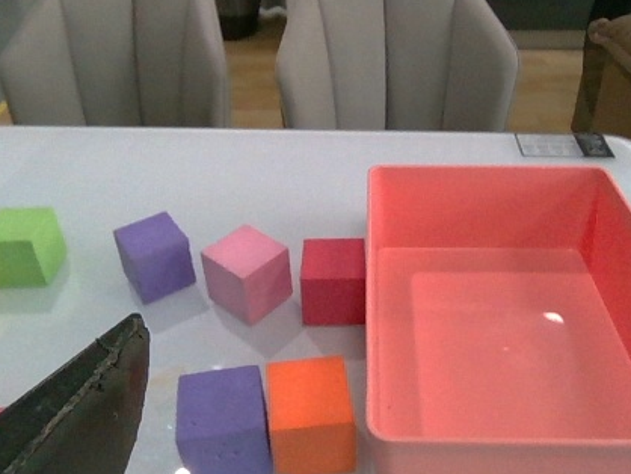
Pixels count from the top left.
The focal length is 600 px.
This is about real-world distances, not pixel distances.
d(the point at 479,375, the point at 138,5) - 0.982 meters
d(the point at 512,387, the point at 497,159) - 0.440 meters
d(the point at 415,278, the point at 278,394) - 0.244 meters
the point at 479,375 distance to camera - 0.527 meters
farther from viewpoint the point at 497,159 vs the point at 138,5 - The point at 138,5
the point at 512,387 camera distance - 0.514 meters
